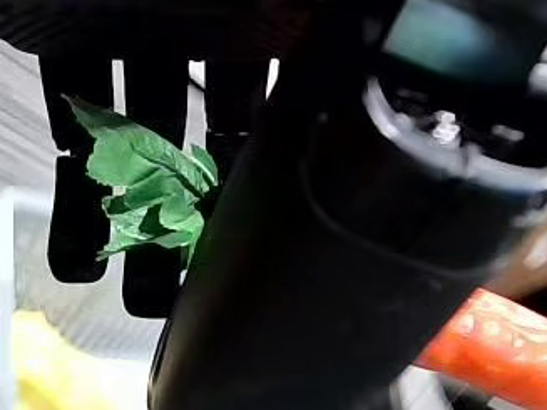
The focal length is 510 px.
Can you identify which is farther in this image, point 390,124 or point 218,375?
point 218,375

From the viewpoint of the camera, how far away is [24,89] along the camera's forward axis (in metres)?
1.29

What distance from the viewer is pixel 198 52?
8.6 centimetres

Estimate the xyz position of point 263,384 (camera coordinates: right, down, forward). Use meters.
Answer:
(-0.002, 0.027, 0.077)

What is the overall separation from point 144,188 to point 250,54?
0.218 ft

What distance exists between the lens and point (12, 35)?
72mm

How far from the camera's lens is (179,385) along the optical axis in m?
0.08

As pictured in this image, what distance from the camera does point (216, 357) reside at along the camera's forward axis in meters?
0.08

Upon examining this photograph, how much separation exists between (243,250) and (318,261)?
0.034 ft

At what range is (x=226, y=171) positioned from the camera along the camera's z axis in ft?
0.52

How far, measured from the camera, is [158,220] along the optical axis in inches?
5.56

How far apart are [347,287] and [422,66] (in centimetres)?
2.7

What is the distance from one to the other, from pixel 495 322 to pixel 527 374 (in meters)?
0.02

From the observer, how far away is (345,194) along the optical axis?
0.06 metres

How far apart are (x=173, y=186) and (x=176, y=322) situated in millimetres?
69

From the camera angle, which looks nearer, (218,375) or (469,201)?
(469,201)

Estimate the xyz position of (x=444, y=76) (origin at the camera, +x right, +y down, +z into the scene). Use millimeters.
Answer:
(19, -14, 59)

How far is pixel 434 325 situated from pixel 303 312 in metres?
0.02

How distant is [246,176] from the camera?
2.61 inches

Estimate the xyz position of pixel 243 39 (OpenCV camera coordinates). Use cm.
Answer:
(-0.5, -2.5, 7.7)
